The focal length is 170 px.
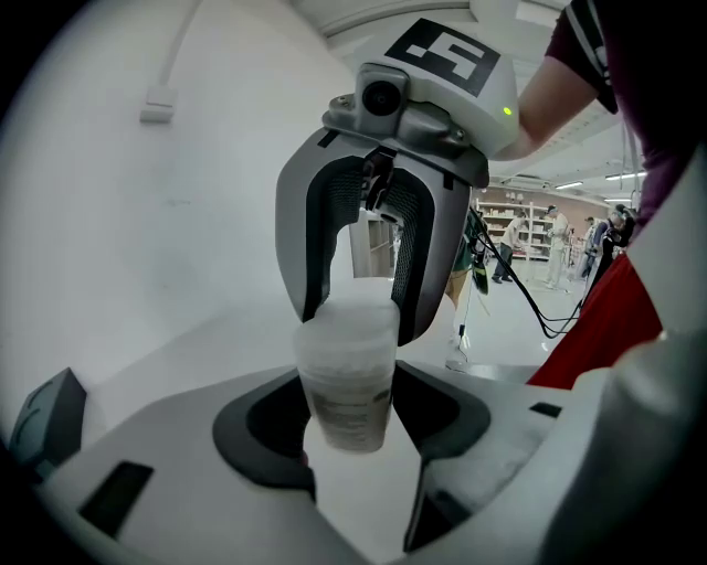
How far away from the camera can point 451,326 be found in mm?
328

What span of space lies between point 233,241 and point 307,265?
18.87 inches

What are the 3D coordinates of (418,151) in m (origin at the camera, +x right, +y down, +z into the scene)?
(0.045, -0.091, 0.094)

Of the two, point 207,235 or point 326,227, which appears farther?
point 207,235

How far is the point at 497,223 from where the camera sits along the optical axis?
4039mm

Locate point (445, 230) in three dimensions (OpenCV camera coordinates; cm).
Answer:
(5.9, -3.3, 9.7)

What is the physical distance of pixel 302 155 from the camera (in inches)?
3.74

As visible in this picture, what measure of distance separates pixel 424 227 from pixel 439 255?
0.02 metres

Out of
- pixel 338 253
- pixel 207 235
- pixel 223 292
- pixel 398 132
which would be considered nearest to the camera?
pixel 398 132

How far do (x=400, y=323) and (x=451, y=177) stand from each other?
0.359ft

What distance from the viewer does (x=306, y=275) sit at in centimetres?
10.0

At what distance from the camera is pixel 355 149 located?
0.313 feet

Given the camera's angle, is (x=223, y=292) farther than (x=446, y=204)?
Yes

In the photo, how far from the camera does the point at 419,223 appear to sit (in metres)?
0.10

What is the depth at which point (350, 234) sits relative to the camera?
1135 mm

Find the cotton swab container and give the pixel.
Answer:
[345, 380]

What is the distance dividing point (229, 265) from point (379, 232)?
1.20 m

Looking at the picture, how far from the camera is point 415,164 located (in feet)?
0.32
